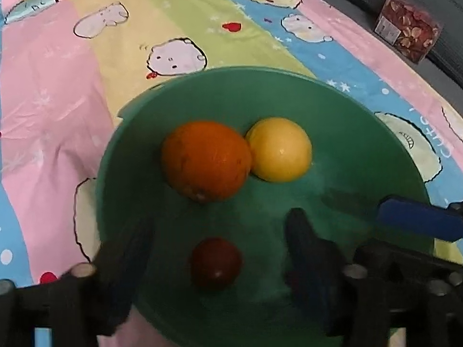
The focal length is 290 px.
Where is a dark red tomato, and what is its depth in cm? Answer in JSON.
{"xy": [215, 260], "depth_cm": 17.0}
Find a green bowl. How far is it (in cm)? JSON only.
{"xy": [247, 329], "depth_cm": 15.9}
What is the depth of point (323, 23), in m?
0.463
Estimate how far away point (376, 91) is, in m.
0.359
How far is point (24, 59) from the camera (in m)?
0.287
